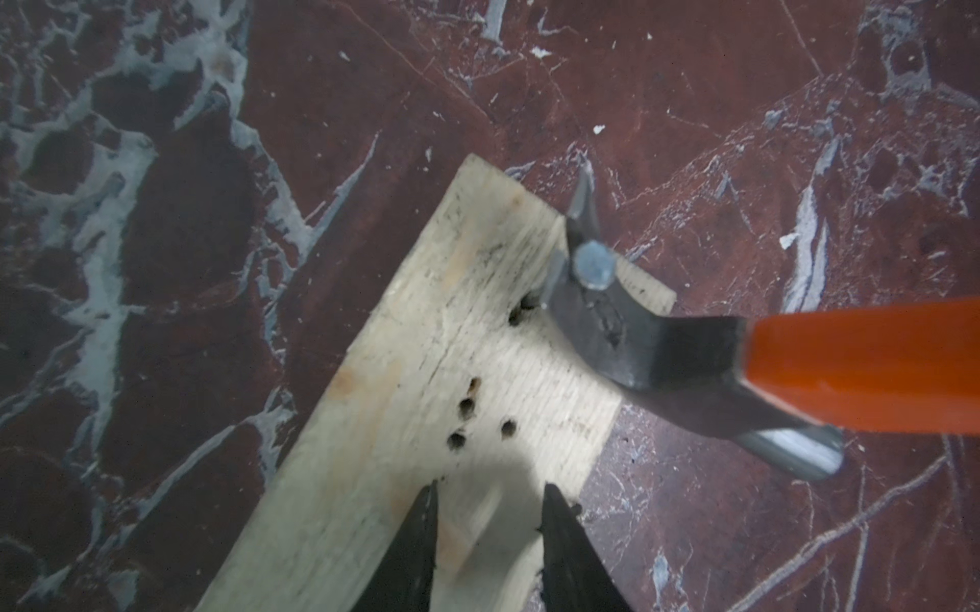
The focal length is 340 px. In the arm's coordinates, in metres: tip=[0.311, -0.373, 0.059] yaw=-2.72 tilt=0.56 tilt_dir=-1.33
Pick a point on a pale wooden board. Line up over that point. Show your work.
Pale wooden board: at (437, 336)
Going straight down, the gripper lands at: (487, 490)
Gap right in the picture ~ -0.014 m
Gap up in the picture ~ 0.041 m
Picture right, in the arm's axes = (cos(yaw), sin(yaw)) = (cos(-2.72), sin(-2.72)) = (-0.912, -0.409)
Picture up, in the arm's axes = (-sin(yaw), cos(yaw)) = (0.409, -0.912)
Move = gap right * picture right + gap up * picture up = -0.014 * (-0.912, -0.409) + 0.041 * (0.409, -0.912) = (0.030, -0.032) m
Goal = tip + move = (0.311, -0.373) + (0.030, -0.032) = (0.341, -0.405) m
Distance to move = sqrt(0.030**2 + (-0.032)**2) = 0.044 m
Lined up before the move (within 0.02 m)? 0.044 >= 0.02, so no
